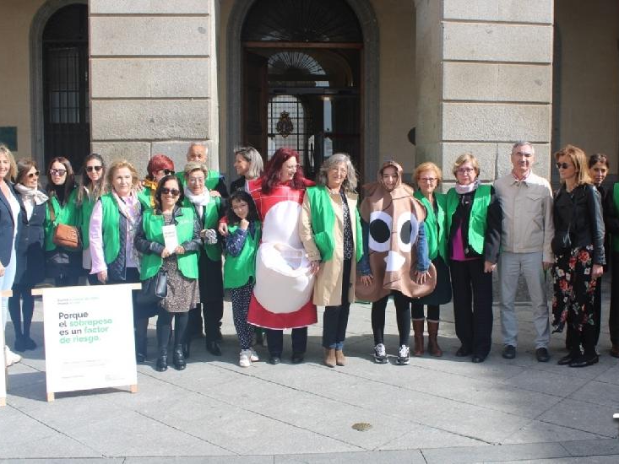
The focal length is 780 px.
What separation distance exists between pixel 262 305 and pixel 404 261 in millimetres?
1254

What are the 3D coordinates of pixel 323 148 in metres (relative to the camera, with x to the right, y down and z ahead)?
(0.24, -1.45, 13.60)

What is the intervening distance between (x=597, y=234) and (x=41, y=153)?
397 inches

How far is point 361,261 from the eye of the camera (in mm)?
6565

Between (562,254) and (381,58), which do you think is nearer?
(562,254)

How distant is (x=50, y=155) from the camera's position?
1363 cm

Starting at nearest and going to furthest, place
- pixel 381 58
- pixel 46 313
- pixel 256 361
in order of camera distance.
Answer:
pixel 46 313 < pixel 256 361 < pixel 381 58

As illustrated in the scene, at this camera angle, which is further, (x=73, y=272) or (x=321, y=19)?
(x=321, y=19)

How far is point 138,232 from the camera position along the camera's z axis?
20.9 feet

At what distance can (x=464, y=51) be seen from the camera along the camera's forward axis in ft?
29.4

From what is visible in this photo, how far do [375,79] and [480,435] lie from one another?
9086 millimetres

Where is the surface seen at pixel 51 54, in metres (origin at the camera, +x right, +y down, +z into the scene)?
(-4.39, -3.04, 13.57)

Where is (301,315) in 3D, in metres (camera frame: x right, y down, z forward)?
(-0.07, 0.70, 6.56)

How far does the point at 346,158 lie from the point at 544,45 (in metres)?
3.92

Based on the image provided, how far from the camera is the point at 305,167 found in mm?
13691

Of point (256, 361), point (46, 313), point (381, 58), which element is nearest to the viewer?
point (46, 313)

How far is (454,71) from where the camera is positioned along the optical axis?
8984 millimetres

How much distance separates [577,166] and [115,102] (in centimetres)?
518

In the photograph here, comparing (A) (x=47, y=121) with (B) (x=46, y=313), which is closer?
(B) (x=46, y=313)

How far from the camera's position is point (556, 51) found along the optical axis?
13.1 metres

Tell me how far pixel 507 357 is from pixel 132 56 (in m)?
5.29

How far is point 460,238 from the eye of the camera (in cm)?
664

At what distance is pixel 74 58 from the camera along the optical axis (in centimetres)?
1356
